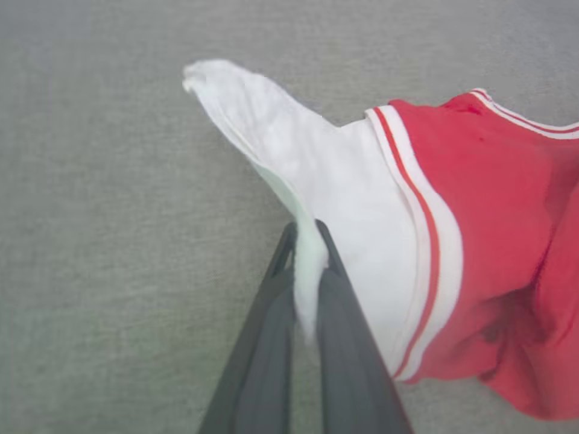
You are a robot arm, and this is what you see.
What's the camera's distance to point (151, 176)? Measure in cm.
Around 17.0 centimetres
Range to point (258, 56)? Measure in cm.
Around 20.9 centimetres
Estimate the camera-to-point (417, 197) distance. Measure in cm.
Around 14.0 centimetres
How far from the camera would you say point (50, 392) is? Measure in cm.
Around 13.4 centimetres
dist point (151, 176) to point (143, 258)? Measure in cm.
Around 4.6 centimetres
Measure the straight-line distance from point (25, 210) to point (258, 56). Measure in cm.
Around 16.6 centimetres
